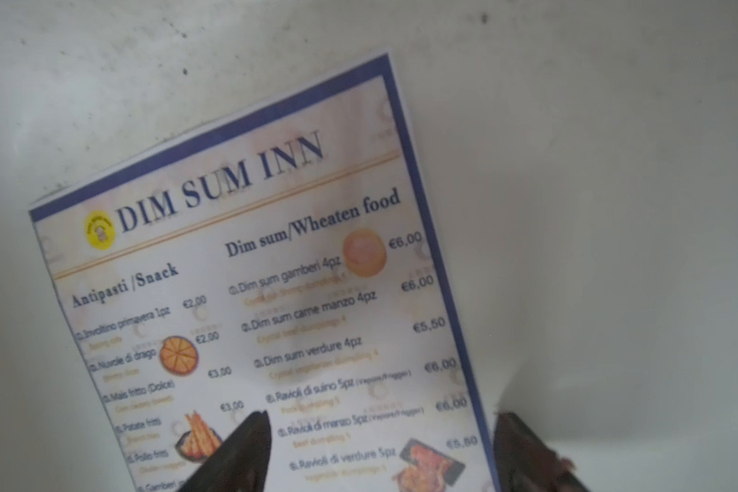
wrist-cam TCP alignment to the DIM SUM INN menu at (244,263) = 0.044 m left / 0.040 m up.
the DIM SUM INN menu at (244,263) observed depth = 0.097 m.
